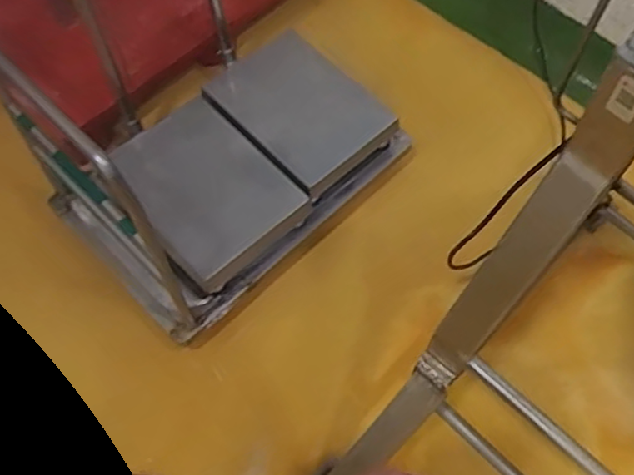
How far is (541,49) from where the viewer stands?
206.8cm

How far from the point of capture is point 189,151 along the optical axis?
60.90 inches

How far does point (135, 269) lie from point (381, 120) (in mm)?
927

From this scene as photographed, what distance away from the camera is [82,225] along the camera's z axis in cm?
149.5

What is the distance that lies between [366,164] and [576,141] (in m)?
0.905

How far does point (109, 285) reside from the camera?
1.554 m

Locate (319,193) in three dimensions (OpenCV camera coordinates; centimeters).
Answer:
(0.7, -11.0, 156.9)

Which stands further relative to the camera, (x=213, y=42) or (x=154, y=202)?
(x=213, y=42)

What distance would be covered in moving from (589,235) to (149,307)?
1.194 meters

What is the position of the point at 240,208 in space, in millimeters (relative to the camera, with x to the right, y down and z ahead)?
(-185, -72, 1559)

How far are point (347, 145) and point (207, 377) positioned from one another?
2.817 ft

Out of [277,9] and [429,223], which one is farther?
[277,9]

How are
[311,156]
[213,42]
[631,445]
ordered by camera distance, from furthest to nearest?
[311,156] → [213,42] → [631,445]

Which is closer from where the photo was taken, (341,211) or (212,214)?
(212,214)

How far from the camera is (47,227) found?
158.3 cm

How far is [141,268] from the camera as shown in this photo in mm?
1460

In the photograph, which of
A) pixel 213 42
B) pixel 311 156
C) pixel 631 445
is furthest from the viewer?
pixel 311 156

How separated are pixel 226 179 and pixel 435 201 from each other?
0.564 metres

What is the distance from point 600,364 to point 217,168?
1.079m

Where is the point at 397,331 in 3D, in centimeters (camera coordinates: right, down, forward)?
(20.7, 24.0, 160.3)

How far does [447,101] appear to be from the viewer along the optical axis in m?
2.089

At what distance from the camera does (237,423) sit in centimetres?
158.5

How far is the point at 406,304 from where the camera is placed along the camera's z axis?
161.8cm
